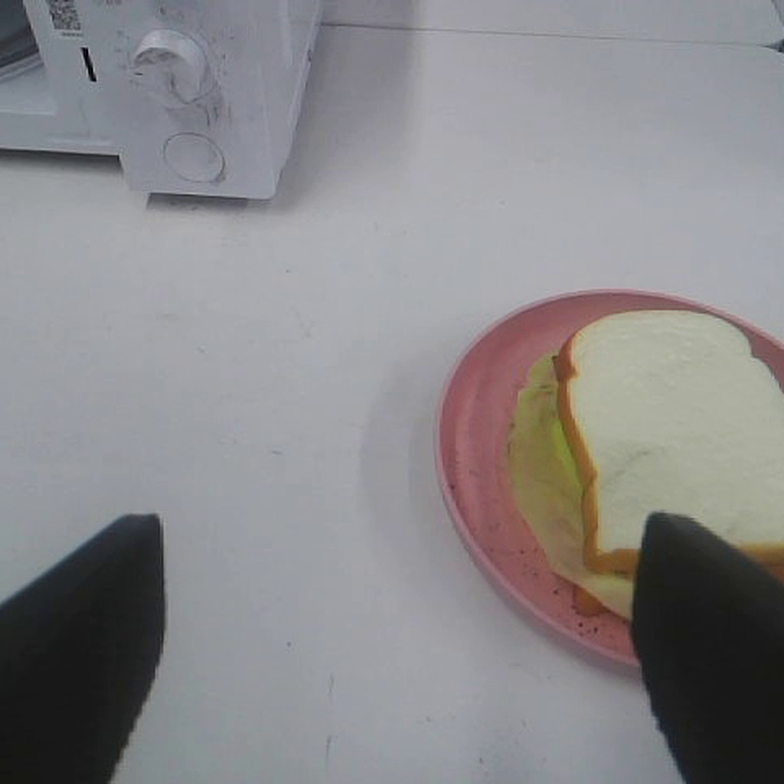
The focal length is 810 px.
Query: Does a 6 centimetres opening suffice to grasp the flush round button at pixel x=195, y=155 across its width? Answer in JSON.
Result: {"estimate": true}
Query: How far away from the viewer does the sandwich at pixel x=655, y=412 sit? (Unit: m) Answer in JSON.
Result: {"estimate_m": 0.371}
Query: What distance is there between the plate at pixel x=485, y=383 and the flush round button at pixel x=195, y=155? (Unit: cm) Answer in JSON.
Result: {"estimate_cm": 22.5}
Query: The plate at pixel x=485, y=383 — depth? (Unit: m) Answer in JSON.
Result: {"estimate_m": 0.430}
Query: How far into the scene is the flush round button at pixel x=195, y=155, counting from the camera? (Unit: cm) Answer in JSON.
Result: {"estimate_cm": 49.3}
